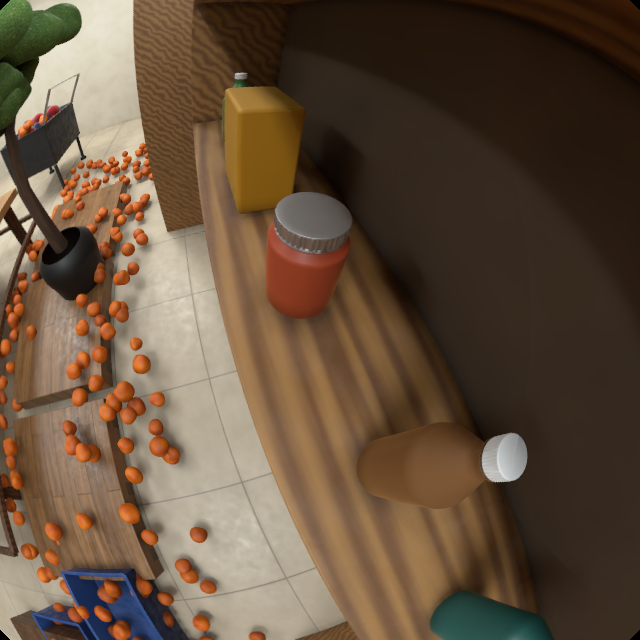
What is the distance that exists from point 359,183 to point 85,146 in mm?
5206

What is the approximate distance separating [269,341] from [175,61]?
1.680 meters

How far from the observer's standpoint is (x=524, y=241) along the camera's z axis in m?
0.242

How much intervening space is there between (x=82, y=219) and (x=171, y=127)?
1338mm

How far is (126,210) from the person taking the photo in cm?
180.5

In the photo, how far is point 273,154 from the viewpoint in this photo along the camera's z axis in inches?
16.31

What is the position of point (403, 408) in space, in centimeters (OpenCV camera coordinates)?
(12.4, 13.1, 37.1)

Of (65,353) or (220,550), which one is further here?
(65,353)

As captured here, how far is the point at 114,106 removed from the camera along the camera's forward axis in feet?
8.812

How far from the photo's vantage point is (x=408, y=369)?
0.404 meters

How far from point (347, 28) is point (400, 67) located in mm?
230

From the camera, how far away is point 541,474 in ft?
0.821

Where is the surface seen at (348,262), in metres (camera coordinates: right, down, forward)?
(0.053, -0.108, 0.493)

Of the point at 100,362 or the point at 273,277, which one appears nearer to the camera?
the point at 273,277

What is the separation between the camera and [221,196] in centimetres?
53.3

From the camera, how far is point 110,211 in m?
1.722

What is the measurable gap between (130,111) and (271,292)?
568.9 centimetres

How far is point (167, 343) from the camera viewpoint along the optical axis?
1.448 metres

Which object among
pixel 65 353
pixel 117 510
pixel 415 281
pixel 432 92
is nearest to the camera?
pixel 432 92

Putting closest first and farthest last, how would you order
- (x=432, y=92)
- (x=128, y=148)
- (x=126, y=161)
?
(x=432, y=92), (x=126, y=161), (x=128, y=148)

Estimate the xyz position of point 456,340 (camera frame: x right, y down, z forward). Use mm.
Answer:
(219, 33, 392)

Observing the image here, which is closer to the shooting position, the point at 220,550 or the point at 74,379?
the point at 220,550

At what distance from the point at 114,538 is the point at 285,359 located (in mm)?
1452
